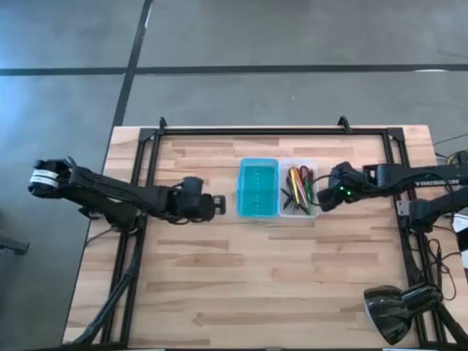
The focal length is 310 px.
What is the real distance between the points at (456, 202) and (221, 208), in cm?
62.5
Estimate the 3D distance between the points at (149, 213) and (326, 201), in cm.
47.3
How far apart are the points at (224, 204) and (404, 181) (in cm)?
48.3
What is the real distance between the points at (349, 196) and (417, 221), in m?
0.222
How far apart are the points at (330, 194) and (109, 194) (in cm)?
57.2
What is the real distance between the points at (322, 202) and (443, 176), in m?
0.308
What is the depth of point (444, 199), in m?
0.837
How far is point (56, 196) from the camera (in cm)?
69.0
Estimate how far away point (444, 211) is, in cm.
84.6
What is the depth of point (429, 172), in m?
0.717
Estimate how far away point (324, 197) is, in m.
0.881
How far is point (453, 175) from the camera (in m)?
0.689
